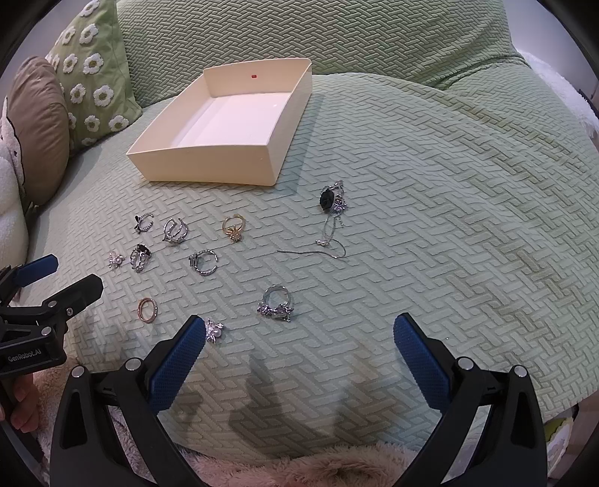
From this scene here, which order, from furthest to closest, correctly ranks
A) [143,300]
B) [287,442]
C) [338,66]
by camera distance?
[338,66] > [143,300] > [287,442]

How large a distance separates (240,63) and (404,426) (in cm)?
44.2

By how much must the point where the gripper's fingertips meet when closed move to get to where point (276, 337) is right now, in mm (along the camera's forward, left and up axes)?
(22, 16, -25)

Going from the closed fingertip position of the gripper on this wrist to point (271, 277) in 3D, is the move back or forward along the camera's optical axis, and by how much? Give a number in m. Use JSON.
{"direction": "forward", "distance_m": 0.040}

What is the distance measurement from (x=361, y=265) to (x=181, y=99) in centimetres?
31.1

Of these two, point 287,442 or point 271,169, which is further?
point 271,169

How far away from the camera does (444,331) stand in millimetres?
137

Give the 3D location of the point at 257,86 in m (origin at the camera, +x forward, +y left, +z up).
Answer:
(0.280, 0.061, 0.243)

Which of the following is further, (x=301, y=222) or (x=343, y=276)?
(x=301, y=222)

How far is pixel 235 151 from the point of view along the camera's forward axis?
167mm

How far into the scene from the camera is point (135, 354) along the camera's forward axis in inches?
5.87

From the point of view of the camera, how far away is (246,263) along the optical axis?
175 mm

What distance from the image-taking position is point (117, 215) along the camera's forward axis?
0.215m

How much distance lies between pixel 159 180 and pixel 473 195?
33.0 cm

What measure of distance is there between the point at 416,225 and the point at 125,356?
282 millimetres

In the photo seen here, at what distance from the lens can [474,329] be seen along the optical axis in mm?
132

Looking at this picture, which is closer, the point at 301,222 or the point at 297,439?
the point at 297,439

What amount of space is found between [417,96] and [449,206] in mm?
208

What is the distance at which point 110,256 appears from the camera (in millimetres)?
190

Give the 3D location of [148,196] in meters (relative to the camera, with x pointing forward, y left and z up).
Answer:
(0.220, 0.171, 0.060)

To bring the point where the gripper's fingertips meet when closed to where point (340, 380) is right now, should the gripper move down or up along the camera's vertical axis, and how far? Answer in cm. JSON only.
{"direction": "down", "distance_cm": 5.2}

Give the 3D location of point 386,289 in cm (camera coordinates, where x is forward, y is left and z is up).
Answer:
(15.6, -6.4, -2.9)

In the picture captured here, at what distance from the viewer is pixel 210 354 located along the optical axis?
0.148m

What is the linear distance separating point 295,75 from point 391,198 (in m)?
0.224

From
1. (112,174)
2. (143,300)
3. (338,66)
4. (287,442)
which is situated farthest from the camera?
(338,66)

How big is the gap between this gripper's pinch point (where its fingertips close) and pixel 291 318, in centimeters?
2.9

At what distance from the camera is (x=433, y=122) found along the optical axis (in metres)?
0.203
